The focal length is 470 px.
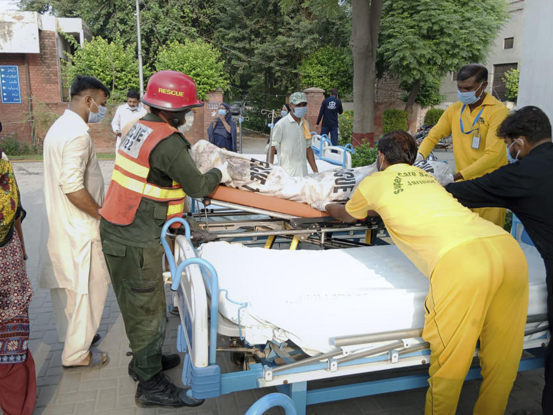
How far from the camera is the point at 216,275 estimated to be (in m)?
2.32

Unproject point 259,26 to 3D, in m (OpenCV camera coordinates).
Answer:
(-0.92, -9.82, 25.69)

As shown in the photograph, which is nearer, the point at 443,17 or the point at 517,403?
the point at 517,403

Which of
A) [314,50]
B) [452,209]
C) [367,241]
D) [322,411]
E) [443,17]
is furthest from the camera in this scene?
[314,50]

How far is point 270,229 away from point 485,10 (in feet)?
70.0

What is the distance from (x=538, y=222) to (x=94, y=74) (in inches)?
775

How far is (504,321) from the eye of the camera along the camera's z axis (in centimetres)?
260

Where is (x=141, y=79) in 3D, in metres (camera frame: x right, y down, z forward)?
(-5.61, -5.33, 19.56)

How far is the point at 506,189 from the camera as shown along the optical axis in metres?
2.78

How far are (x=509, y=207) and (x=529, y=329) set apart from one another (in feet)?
2.40

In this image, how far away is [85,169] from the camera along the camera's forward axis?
3546 mm

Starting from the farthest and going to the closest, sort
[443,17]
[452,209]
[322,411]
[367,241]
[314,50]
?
[314,50] → [443,17] → [367,241] → [322,411] → [452,209]

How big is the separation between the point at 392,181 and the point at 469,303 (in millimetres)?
833

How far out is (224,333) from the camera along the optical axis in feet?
8.17

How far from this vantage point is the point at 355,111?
30.5 feet

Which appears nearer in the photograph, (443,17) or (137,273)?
(137,273)

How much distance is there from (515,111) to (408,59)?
1890 cm

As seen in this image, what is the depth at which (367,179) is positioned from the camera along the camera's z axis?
3037 millimetres

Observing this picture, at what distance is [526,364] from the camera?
2.97m

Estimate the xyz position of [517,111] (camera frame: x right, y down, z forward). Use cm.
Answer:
(148, -59, 294)

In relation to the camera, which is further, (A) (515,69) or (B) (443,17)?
(A) (515,69)

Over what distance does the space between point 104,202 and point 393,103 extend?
22.6 metres

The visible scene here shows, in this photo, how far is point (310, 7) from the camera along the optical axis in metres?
21.1
